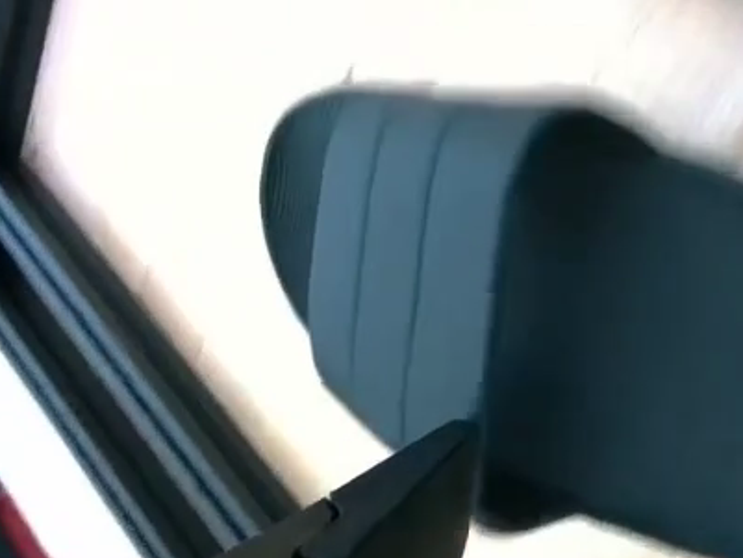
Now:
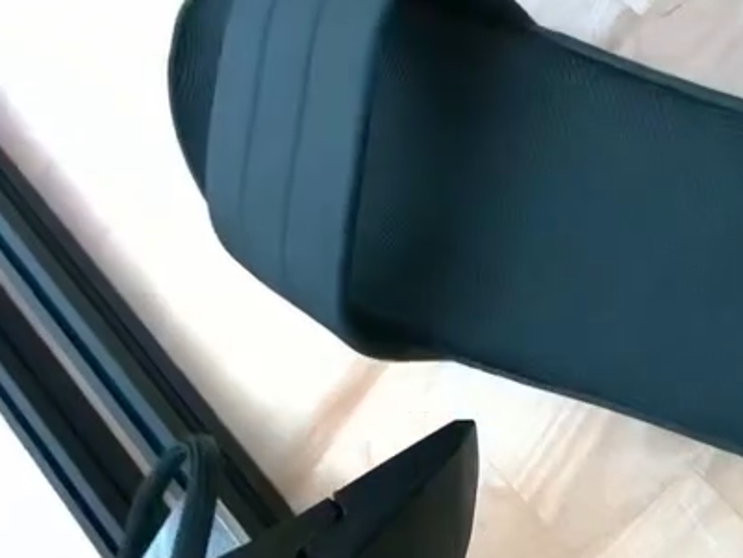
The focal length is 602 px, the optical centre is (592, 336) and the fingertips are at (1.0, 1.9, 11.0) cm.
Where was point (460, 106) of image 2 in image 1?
[580, 242]
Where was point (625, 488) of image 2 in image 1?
out of view
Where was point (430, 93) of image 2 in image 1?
[547, 231]
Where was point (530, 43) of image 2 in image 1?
[659, 177]
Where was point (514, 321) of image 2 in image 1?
[644, 473]
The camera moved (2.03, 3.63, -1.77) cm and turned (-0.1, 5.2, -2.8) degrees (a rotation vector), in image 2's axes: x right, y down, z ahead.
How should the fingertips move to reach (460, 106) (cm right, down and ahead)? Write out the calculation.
In image 1: (580, 242)
Lens distortion: small
Without the rotation = (580, 242) rotated by (0.1, -5.2, 2.8) degrees = (530, 239)
Parallax in y = 239 - 106 = 133 px
Pixels from centre = 239 - 336 = -97 px
Depth = (focal length * move down - pixels from centre * move ahead) / parallax = (602 * 3.63 - (-97) * (-1.77)) / 133 = (2185.26 - 171.69) / 133 = 2013.57 / 133 = 15.1 cm
Right of the camera = (x - centre x) * depth / focal length = (460 - 592) * 15.1 / 602 = -3.3 cm
Down from the camera = (y - centre y) * depth / focal length = (106 - 336) * 15.1 / 602 = -5.8 cm
From the fingertips = (right, down, depth) - fingertips = (-3.3, -5.8, 15.1) - (1.0, 1.9, 11.0) = (-4.3, -7.7, 4.1) cm
Would the fingertips close on that exact spot? no
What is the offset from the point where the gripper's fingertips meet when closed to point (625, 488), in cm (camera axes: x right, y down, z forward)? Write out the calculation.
In image 1: out of view, so can't triangulate
Estimated depth: about 17.6 cm
Right of the camera = (x - centre x) * depth / focal length = (625 - 592) * 17.6 / 602 = 1.0 cm
Down from the camera = (y - centre y) * depth / focal length = (488 - 336) * 17.6 / 602 = 4.4 cm
From the fingertips = (right, down, depth) - fingertips = (1.0, 4.4, 17.6) - (1.0, 1.9, 11.0) = (0.0, 2.5, 6.6) cm
Would the fingertips close on that exact spot? no
